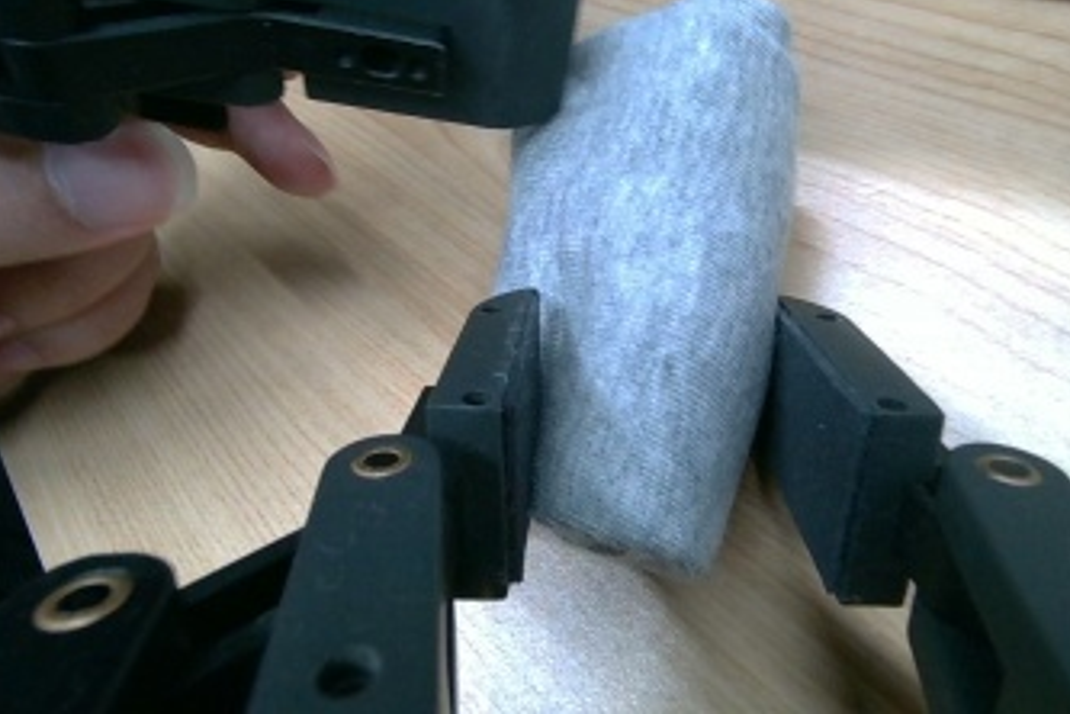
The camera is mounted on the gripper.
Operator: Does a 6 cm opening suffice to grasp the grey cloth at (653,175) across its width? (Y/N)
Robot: Y
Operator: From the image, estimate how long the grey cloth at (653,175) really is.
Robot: About 7 cm, I think.
